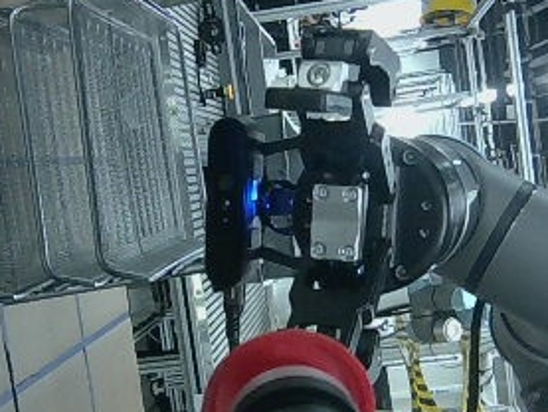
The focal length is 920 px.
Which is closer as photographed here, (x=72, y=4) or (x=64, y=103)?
(x=72, y=4)

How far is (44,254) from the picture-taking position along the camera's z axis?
2.734 feet

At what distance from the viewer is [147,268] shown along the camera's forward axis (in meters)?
0.833

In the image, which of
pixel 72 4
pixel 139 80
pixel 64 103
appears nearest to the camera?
pixel 72 4

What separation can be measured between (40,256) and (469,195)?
0.482 metres

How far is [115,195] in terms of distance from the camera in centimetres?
82.8

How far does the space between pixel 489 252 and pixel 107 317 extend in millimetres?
875

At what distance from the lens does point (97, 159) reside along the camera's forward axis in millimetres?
791

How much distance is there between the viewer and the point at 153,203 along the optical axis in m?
0.950

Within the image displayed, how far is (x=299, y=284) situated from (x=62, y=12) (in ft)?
1.755

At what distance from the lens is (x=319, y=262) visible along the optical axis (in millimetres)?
364

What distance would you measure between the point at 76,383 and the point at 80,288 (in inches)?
11.81

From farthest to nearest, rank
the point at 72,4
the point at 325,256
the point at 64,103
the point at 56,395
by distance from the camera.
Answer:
the point at 56,395, the point at 64,103, the point at 72,4, the point at 325,256

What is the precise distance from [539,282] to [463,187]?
0.074m

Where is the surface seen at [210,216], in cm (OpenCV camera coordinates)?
(-3.1, 0.5, 44.9)

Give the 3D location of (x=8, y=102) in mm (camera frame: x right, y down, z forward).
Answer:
(-250, -98, 862)

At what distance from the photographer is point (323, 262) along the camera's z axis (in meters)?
0.364

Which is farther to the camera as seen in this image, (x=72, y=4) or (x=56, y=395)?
(x=56, y=395)

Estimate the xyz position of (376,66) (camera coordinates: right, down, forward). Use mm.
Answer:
(39, -53, 351)

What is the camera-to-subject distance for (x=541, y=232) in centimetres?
50.2

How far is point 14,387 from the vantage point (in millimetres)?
943

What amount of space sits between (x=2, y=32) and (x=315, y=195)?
1.907 feet
